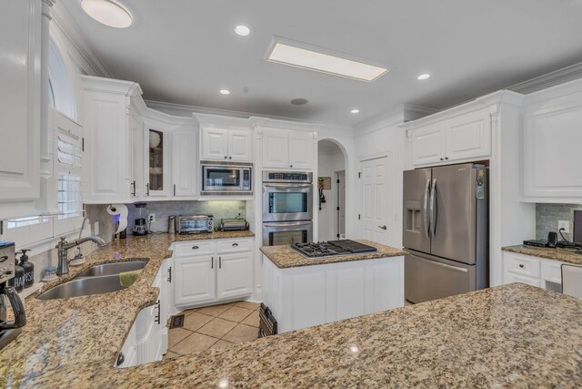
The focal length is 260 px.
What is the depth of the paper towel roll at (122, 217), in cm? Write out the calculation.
Opposite edges: (117, 204), (117, 234)
Actual size: about 29.4 cm
Size in the image = 234 - 204 = 30 px
Distance from the camera = focal length * actual size / size in the image = 260 * 29.4 / 30 = 254.8 cm
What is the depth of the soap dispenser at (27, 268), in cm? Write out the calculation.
Opposite edges: (23, 249), (31, 286)
Actual size: about 20.6 cm
Size in the image = sqrt((31 - 23)^2 + (286 - 249)^2) = 38 px
Distance from the camera = focal length * actual size / size in the image = 260 * 20.6 / 38 = 140.9 cm
